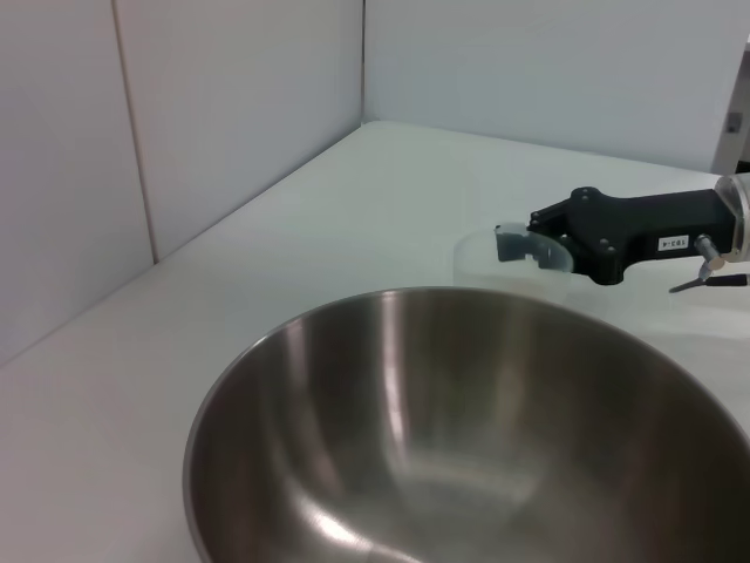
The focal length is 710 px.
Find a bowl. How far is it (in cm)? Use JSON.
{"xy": [469, 435], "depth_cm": 38.5}
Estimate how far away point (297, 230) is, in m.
0.617
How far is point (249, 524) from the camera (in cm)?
30.6
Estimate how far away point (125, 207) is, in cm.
51.8
